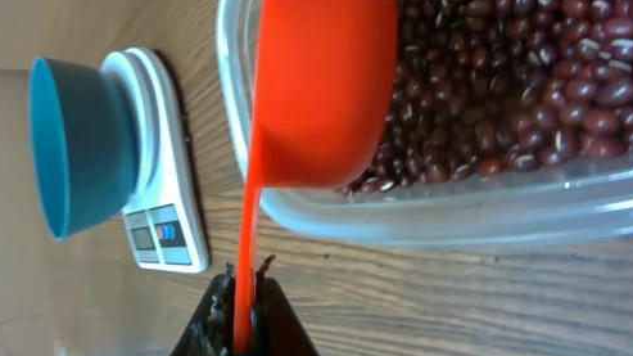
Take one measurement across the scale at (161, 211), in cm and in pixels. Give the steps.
True size ≈ 20.9 cm
Edges: (129, 50), (172, 270)
Size in the image = sqrt((172 - 129)^2 + (270 - 50)^2) = 224 px
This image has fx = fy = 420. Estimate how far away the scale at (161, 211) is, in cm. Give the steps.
Depth = focal length * true size / size in the image = 420 * 20.9 / 224 = 39.2 cm
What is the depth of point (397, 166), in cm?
14.8
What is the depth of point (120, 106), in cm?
35.5
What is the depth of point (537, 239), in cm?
9.3
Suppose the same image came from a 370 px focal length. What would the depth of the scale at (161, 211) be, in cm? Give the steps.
Depth = focal length * true size / size in the image = 370 * 20.9 / 224 = 34.5 cm
